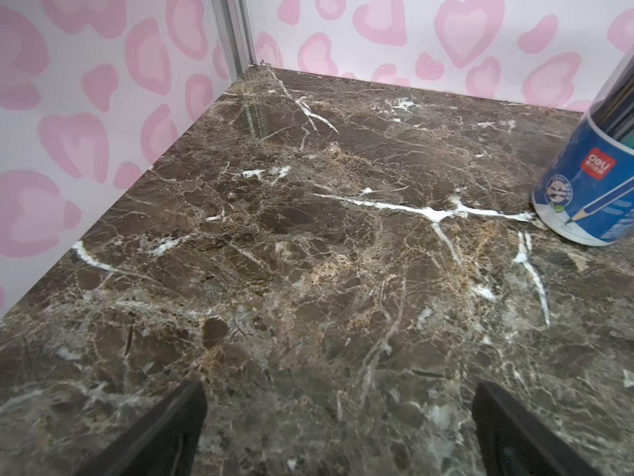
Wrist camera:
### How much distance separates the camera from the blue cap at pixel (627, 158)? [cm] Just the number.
15.2

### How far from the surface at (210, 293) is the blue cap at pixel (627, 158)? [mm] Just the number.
267

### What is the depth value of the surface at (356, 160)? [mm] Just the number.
271

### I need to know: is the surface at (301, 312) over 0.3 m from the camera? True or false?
False

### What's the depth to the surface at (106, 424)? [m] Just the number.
0.156

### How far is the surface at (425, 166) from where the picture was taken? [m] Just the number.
0.262

